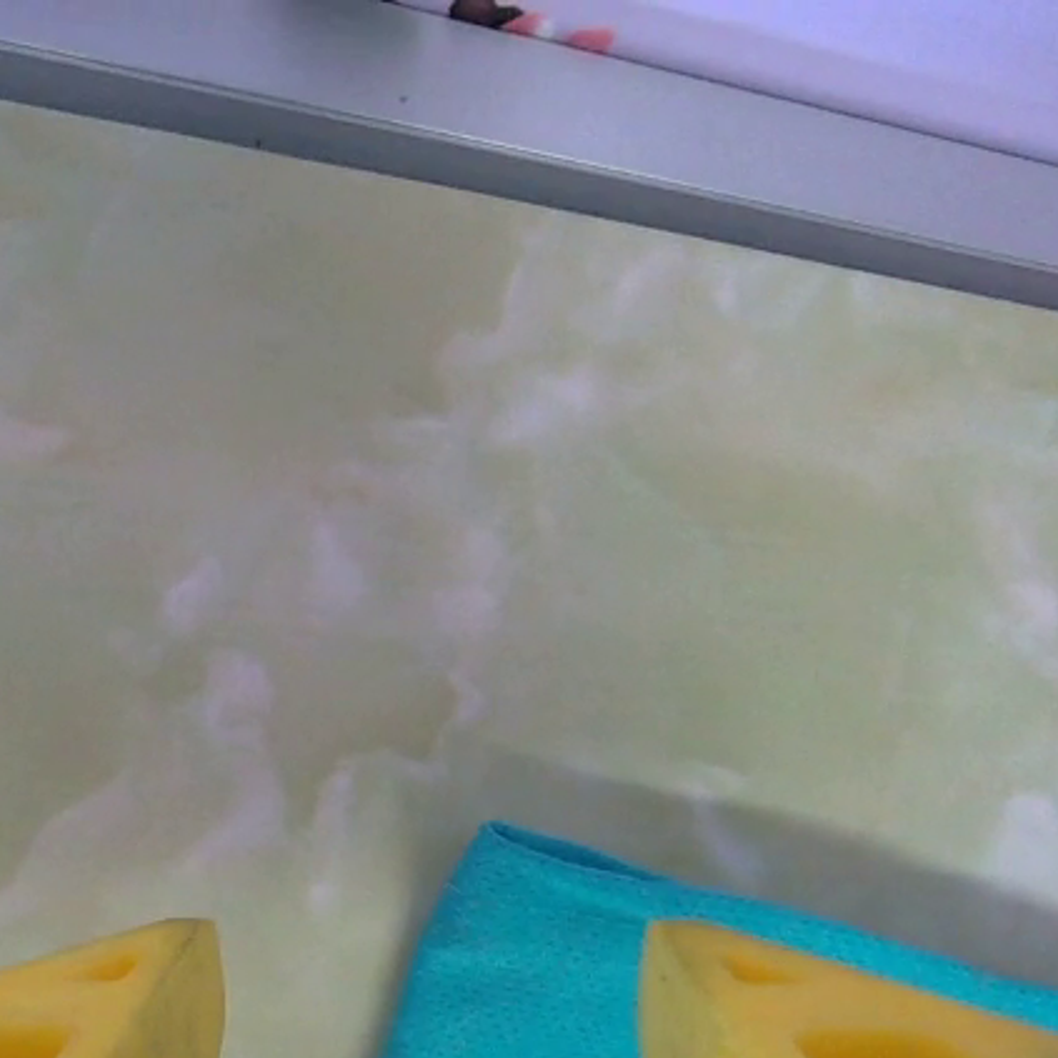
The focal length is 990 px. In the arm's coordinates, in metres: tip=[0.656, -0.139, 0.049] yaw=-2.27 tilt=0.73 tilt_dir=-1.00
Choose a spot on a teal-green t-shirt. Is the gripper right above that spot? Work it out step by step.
Teal-green t-shirt: at (619, 1051)
Where the gripper would land: (378, 882)
Gap right in the picture ≈ 0.031 m
Gap up in the picture ≈ -0.021 m
Picture right, in the arm's axes = (cos(yaw), sin(yaw)) = (cos(-2.27), sin(-2.27)) = (-0.644, -0.765)
Picture up, in the arm's axes = (-sin(yaw), cos(yaw)) = (0.765, -0.644)
Move = gap right × picture right + gap up × picture up = 0.031 × (-0.644, -0.765) + (-0.021) × (0.765, -0.644) = (-0.036, -0.010) m
Goal = tip + move = (0.656, -0.139) + (-0.036, -0.010) = (0.620, -0.149) m
Distance to move = √((-0.036)² + (-0.010)²) = 0.037 m
Lined up (within 0.02 m)? 0.037 ≥ 0.02, so no
